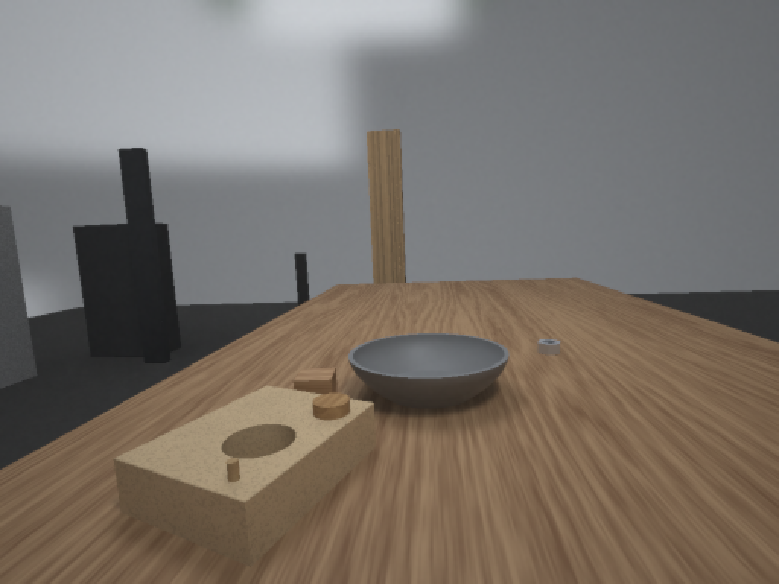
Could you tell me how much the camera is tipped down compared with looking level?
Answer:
8°.
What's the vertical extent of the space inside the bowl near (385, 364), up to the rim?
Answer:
3.5 cm.
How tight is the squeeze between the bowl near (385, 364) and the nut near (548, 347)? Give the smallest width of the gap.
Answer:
11.0 cm.
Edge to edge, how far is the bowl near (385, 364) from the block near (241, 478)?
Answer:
4.3 cm.
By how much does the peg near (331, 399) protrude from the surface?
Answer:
0.9 cm.
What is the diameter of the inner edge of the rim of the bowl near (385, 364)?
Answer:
14.7 cm.
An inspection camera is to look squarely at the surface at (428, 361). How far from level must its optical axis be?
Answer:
47°.
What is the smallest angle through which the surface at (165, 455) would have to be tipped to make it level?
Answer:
0°.
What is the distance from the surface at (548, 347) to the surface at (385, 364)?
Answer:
20.7 cm.
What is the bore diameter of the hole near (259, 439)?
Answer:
4.4 cm.
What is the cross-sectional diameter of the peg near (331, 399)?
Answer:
2.6 cm.
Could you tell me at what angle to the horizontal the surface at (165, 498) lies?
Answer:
90°.
